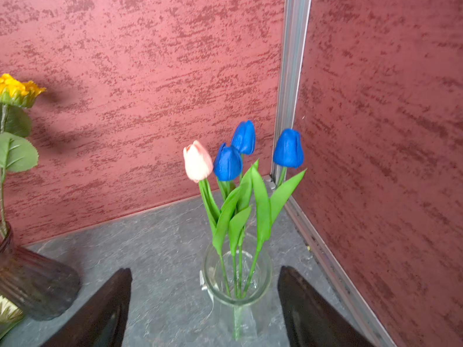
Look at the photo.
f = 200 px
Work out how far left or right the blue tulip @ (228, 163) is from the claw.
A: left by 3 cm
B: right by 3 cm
B
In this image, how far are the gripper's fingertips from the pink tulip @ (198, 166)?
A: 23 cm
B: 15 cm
B
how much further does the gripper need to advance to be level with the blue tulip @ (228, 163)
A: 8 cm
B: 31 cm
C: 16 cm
C
